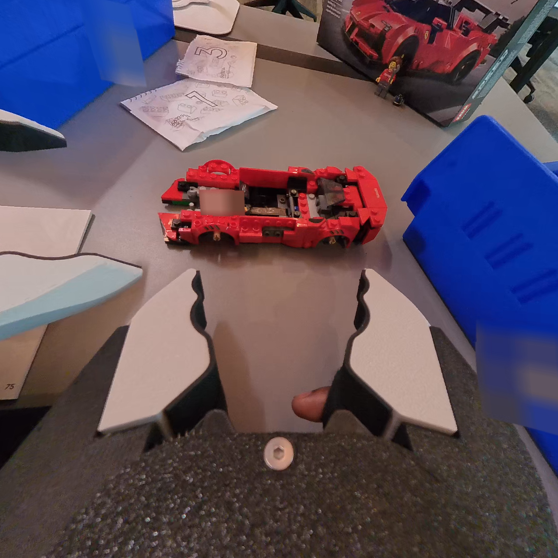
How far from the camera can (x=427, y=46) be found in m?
0.301

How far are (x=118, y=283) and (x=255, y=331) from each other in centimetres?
8.2

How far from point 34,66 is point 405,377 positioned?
312 millimetres

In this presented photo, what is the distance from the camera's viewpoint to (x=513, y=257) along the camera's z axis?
0.133m

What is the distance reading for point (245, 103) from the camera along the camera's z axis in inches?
11.10

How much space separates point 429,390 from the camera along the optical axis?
64mm

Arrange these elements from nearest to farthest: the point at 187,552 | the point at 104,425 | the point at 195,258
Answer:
the point at 187,552
the point at 104,425
the point at 195,258

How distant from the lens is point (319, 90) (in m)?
0.333

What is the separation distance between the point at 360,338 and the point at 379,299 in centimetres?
2.5

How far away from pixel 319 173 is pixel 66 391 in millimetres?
204

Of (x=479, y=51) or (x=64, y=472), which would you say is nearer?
(x=64, y=472)

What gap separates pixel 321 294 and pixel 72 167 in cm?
22.6

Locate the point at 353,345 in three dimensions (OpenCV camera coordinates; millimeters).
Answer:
(24, 21, 78)

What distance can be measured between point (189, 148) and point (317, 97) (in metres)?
0.194

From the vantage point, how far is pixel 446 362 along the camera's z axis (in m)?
0.071

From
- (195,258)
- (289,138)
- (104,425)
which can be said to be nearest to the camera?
(104,425)

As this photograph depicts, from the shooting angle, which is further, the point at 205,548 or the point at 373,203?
the point at 373,203

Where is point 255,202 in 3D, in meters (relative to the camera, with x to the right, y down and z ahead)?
(-0.019, -0.063, 0.206)

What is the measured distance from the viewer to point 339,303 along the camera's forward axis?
0.587 ft

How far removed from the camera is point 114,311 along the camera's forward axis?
0.505 ft

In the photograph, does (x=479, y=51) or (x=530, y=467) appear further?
(x=479, y=51)

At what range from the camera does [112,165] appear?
21.5 centimetres

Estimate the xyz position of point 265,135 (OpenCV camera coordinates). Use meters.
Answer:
(-0.013, -0.154, 0.266)
